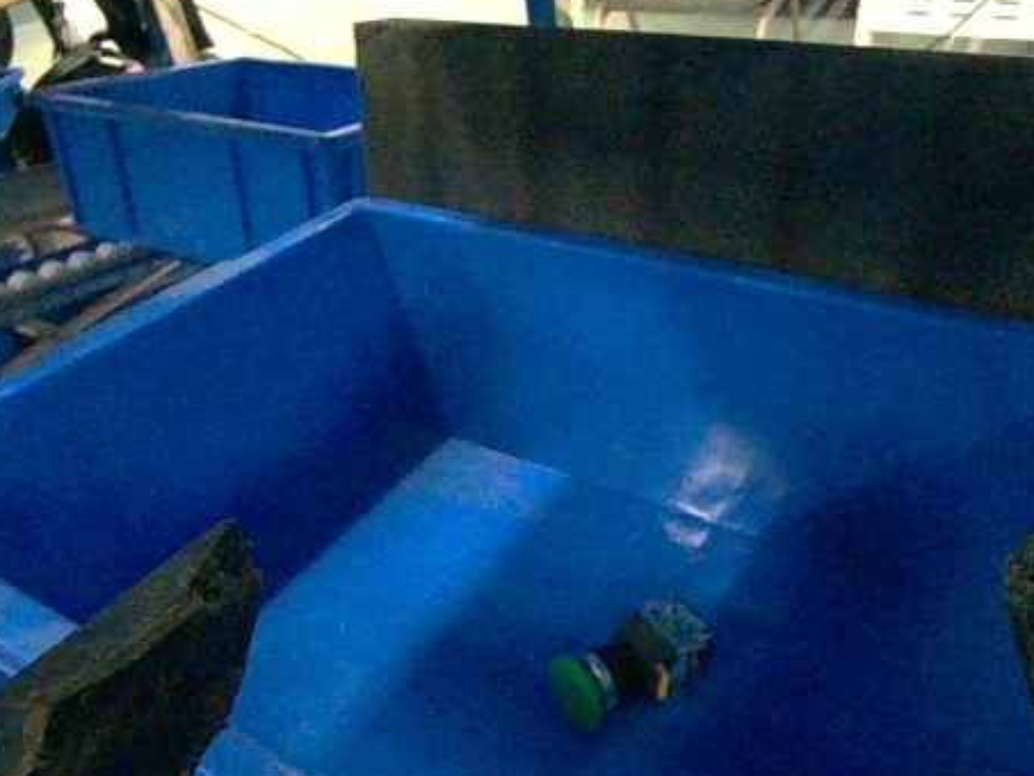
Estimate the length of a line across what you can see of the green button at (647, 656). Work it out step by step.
Actual size ≈ 8.0 cm
Opposite edges: (563, 707), (705, 621)
Apparent size = √((705 − 563)² + (707 − 621)²) = 166 px
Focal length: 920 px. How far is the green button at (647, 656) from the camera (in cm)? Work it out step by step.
Distance = focal length × actual size / apparent size = 920 × 8.0 / 166 = 44.3 cm
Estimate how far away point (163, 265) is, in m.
1.021
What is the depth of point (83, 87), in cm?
105.5
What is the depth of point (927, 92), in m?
0.401
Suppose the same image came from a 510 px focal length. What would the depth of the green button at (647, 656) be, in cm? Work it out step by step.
Distance = focal length × actual size / apparent size = 510 × 8.0 / 166 = 24.6 cm
